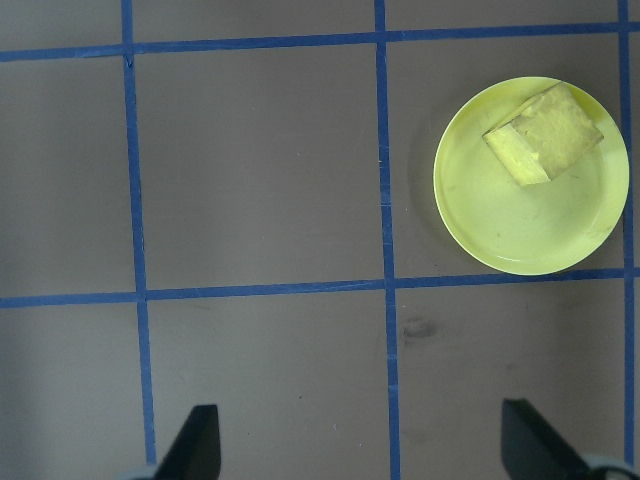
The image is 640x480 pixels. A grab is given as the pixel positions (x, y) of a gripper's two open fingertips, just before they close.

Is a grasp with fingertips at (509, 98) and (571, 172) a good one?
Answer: Yes

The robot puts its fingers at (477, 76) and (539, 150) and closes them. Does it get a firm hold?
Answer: No

